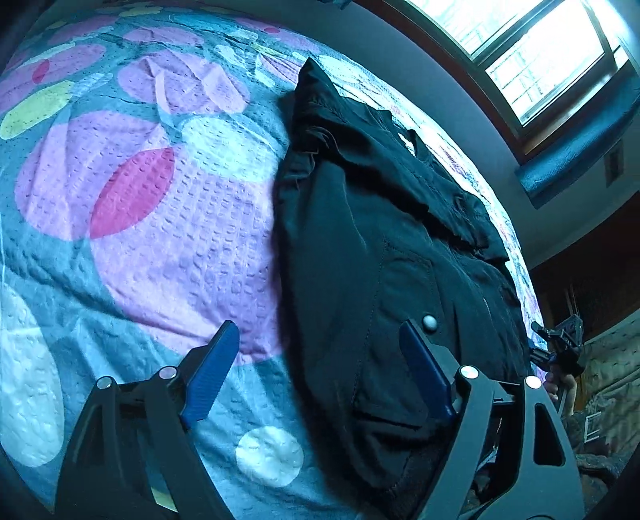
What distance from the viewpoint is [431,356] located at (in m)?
0.080

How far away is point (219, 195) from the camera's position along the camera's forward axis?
14.5cm

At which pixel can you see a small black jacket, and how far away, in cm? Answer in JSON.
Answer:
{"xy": [383, 248], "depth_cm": 20.2}

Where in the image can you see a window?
(532, 52)

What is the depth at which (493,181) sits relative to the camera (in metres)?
1.086

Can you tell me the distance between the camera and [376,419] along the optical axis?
11.7 cm

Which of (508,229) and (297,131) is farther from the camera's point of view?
(508,229)

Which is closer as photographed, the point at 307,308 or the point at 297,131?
the point at 307,308

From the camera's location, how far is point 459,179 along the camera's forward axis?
22.52 inches

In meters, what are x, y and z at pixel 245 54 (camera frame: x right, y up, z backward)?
(-0.123, 0.336, -0.287)

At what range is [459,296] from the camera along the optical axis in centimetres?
19.1

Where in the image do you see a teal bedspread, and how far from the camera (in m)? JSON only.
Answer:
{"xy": [152, 223], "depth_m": 0.109}

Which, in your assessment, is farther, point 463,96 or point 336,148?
point 463,96

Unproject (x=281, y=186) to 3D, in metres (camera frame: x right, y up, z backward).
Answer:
(-0.028, 0.053, -0.173)

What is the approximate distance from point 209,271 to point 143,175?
7.7 cm

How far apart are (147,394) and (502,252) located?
55.0 cm

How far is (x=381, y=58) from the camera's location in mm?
651

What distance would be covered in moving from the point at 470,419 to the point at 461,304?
0.158 meters

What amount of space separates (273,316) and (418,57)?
3.308ft

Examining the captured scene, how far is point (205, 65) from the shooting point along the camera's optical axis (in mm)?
212
